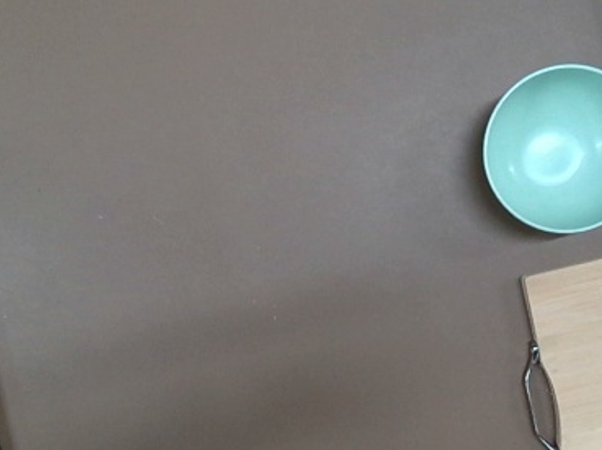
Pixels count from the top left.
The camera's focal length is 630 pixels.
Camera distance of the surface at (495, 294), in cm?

55.9 centimetres.

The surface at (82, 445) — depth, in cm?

60.7 centimetres.

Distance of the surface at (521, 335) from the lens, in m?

0.555 metres.

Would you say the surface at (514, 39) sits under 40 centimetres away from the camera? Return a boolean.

False

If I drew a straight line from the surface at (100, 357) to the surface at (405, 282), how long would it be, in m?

0.297 metres.

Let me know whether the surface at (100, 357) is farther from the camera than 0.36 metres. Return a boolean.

True

